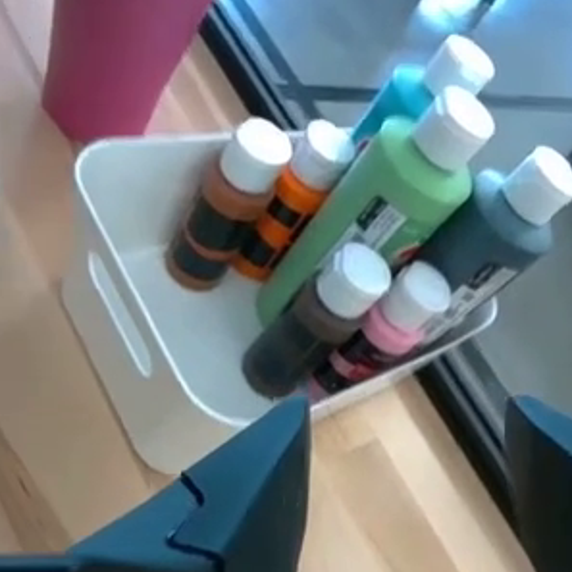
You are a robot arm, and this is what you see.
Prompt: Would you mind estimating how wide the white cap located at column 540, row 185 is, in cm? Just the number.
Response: 3.2

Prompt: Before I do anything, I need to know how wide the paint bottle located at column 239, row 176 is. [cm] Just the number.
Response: 2.9

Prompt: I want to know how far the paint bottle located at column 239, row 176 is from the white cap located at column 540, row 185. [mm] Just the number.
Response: 133

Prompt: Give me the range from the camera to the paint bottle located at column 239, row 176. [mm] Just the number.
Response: 285

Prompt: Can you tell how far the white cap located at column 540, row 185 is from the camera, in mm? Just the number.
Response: 271

